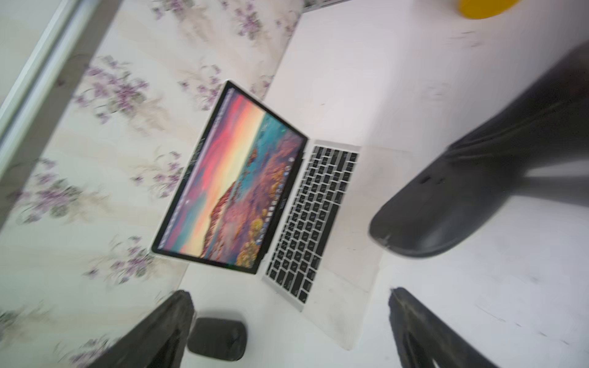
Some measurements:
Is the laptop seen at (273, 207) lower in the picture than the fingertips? No.
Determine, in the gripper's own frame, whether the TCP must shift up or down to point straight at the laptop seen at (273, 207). In the end effector's frame, the vertical direction toward the laptop seen at (273, 207) is down.
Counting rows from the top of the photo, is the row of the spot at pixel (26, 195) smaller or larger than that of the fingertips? The row number is smaller for the spot at pixel (26, 195).
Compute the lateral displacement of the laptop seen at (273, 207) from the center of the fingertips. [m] In the left-right direction, the laptop seen at (273, 207) is displaced from the claw by 0.04 m to the left.
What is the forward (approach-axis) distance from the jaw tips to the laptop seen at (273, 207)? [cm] The approach depth from the fingertips to the laptop seen at (273, 207) is about 30 cm.
